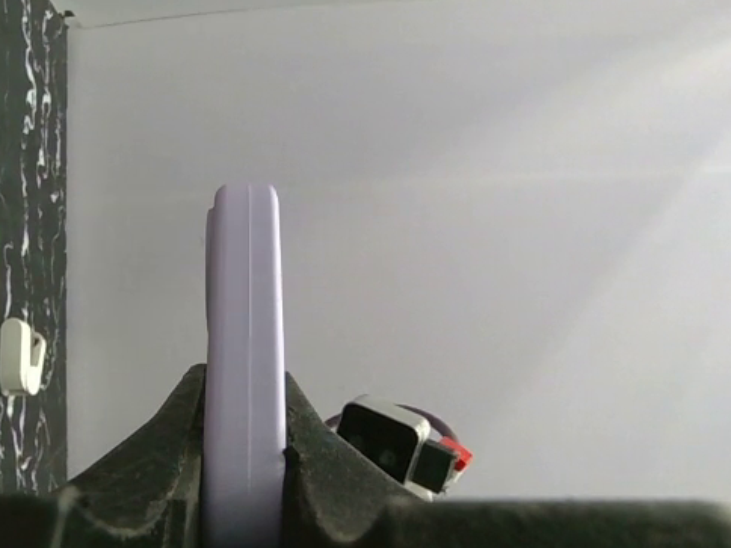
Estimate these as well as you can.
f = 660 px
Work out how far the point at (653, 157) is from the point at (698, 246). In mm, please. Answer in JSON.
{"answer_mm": 114}
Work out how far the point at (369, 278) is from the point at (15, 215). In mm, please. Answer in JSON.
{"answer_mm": 397}
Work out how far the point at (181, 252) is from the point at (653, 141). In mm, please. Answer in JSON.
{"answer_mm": 568}
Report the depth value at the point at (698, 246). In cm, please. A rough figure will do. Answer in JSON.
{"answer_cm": 81}
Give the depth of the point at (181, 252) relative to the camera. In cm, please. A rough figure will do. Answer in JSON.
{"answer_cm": 77}
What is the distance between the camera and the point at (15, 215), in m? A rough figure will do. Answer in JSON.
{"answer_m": 0.58}
